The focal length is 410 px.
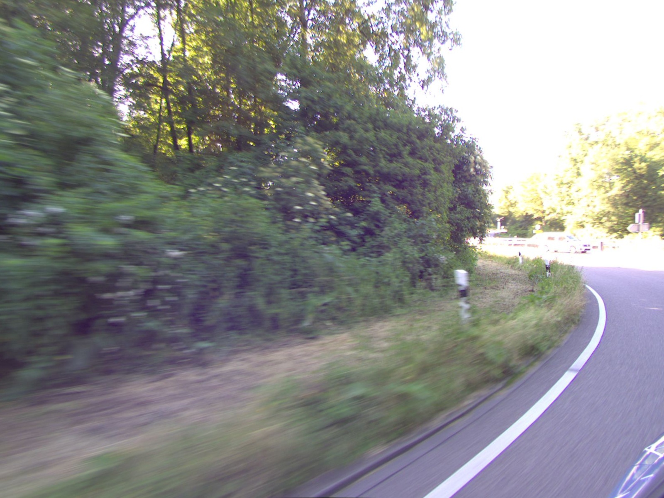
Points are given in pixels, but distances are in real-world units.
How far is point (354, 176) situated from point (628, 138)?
83.3 m

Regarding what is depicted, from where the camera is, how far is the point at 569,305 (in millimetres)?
8181

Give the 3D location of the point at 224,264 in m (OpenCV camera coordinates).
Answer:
(-2.02, 0.29, 7.72)

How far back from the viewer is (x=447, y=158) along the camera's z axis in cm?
1518

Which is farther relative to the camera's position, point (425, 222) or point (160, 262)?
point (425, 222)

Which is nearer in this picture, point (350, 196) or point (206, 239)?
point (206, 239)

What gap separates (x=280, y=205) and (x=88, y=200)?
517 cm

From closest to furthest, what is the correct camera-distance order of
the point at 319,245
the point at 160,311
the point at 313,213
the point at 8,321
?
the point at 8,321 → the point at 160,311 → the point at 319,245 → the point at 313,213

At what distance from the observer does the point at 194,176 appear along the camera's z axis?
1189 cm

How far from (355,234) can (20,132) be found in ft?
25.8

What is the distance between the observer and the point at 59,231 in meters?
5.08

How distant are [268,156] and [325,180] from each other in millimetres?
2593

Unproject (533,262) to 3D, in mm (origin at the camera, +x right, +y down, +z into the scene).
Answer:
(9754, 616, 20048)

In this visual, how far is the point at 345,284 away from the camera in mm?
8670

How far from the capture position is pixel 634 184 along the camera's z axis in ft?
214

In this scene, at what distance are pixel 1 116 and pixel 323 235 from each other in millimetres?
7101

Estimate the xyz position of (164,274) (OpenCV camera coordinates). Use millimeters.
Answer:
(-2464, 358, 6022)

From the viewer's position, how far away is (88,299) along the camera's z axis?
5.21 m

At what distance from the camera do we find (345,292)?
8.91 meters

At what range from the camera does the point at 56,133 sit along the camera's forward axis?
5.99m

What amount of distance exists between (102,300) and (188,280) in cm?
153

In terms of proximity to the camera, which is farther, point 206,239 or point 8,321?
point 206,239

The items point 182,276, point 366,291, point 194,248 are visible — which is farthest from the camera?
point 366,291
